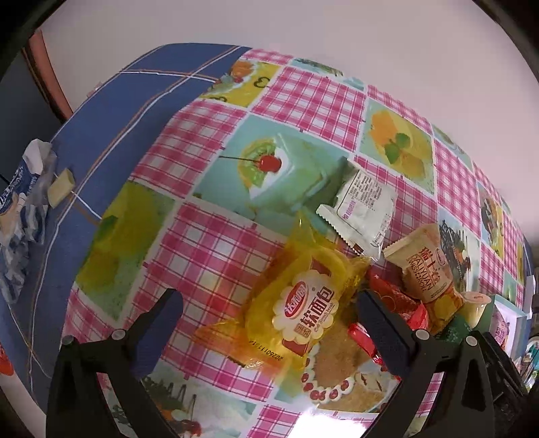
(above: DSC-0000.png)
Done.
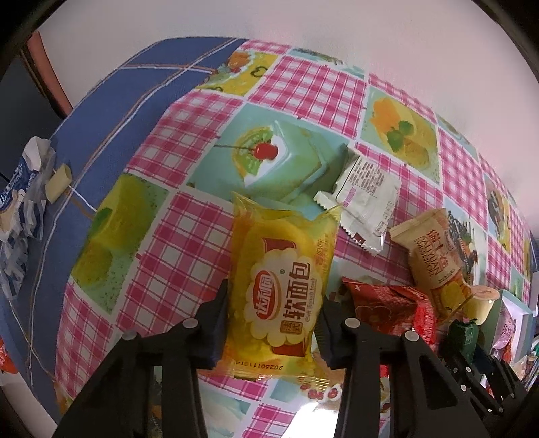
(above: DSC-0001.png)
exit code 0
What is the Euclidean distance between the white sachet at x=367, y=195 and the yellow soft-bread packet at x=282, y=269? It's about 9.9 cm.
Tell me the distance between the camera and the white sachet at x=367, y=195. Close to 14.1 cm.
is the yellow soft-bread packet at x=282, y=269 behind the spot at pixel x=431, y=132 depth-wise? Nope.
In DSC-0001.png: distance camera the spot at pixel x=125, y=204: Approximately 14.3 cm.
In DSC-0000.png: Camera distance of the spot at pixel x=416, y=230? The depth is 14.6 cm.
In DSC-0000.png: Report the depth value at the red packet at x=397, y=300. 11.2 cm, roughly.
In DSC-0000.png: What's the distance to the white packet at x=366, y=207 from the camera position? It's about 15.2 cm away.
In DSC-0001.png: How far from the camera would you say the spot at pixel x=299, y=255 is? The camera is 8.5 cm from the spot at pixel x=299, y=255.
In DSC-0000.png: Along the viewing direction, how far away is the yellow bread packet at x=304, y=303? About 10.4 cm from the camera.
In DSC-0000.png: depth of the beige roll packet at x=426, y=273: 12.5 cm or so.
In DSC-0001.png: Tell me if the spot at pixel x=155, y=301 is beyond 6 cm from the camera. Yep.
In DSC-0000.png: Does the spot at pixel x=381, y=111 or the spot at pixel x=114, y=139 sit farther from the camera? The farther one is the spot at pixel x=381, y=111.
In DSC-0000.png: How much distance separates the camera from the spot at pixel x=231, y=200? 16.1 cm or so.
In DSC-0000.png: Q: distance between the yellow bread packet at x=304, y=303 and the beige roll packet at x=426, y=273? It's about 10.6 cm.
